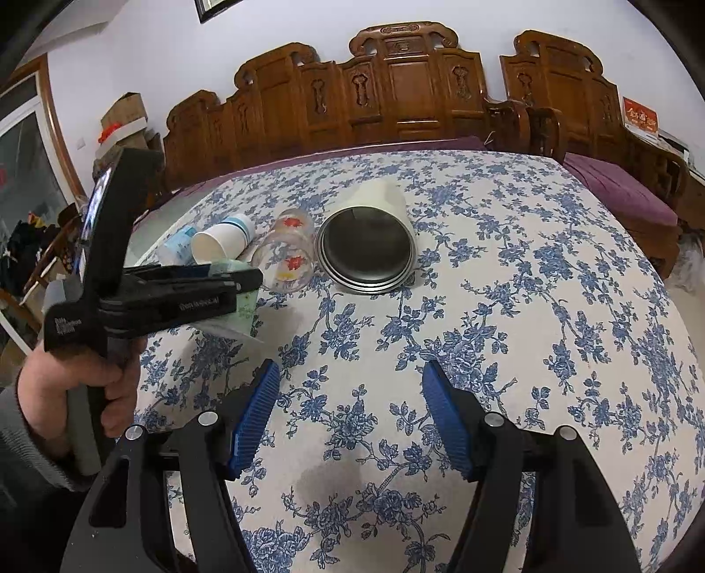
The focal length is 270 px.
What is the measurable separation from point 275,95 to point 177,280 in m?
1.489

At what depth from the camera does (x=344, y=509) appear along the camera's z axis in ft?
0.433

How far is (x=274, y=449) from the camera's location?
0.557 ft

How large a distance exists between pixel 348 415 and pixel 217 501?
0.144 meters

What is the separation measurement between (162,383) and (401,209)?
11.83 inches

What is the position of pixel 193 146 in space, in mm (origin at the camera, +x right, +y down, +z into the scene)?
(-1075, -1025, 1416)

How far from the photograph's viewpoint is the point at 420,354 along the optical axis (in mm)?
206

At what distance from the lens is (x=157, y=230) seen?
0.636m

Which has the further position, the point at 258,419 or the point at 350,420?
the point at 350,420

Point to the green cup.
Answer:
(240, 304)

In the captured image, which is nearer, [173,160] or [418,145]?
[418,145]

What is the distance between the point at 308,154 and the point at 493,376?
1407mm

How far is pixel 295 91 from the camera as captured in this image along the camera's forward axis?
43.29 inches

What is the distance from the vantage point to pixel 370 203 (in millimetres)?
215

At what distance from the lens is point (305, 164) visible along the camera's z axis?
2.231ft

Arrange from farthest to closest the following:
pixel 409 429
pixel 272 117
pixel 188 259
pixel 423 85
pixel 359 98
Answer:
pixel 272 117 → pixel 359 98 → pixel 423 85 → pixel 188 259 → pixel 409 429

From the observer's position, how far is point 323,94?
108.4cm

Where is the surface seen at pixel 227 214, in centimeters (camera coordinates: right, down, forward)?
(-27.0, -18.0, 53.1)
